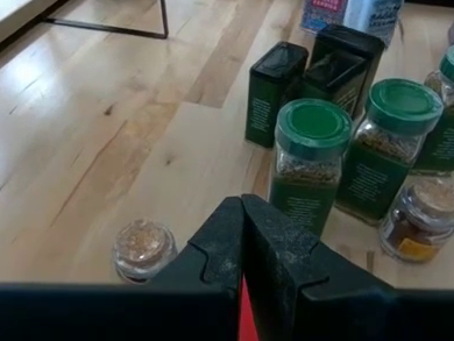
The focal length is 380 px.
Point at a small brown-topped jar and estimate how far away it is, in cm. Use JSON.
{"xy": [423, 220], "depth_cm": 24.5}
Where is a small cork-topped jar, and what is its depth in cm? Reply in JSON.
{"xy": [146, 250], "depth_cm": 22.4}
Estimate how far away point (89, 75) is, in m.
0.460
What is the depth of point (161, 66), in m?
0.467
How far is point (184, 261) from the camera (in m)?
0.067
